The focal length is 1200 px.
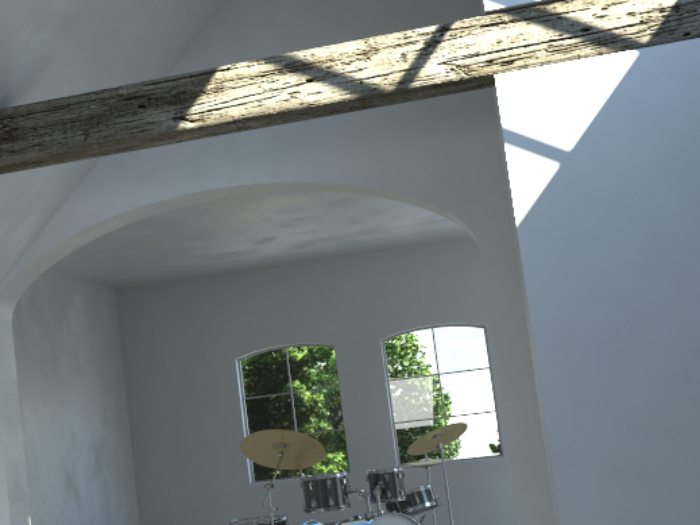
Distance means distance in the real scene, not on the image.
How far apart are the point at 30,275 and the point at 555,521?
3.02 m

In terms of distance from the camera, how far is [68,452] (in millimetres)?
9686

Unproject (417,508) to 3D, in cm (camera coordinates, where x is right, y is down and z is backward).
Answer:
(51, 189, -922)

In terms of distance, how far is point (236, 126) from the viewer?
494 centimetres

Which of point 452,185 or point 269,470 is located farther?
point 269,470

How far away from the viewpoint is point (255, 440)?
8550 millimetres

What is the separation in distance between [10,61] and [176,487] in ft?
22.9

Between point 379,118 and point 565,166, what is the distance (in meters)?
1.62

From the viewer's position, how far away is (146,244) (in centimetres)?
933

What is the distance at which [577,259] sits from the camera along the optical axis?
4.58 m

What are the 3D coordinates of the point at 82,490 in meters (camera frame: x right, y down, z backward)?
(-2.25, 1.93, -9.89)

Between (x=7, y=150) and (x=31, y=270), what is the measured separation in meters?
1.49

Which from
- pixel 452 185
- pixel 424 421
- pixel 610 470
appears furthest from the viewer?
pixel 424 421

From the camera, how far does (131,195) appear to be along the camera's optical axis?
20.3 ft

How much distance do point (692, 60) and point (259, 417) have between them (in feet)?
24.1

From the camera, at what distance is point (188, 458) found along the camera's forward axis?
36.8ft

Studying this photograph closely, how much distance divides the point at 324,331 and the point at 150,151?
520 centimetres

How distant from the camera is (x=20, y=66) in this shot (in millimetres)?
4993

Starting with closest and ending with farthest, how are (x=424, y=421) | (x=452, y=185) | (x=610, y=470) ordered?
(x=610, y=470) → (x=452, y=185) → (x=424, y=421)

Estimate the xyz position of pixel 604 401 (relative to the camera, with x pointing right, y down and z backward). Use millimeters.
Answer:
(931, 513, -4501)

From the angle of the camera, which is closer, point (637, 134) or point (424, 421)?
point (637, 134)

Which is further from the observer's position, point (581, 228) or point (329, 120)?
point (329, 120)

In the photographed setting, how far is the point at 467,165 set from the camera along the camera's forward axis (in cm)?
597
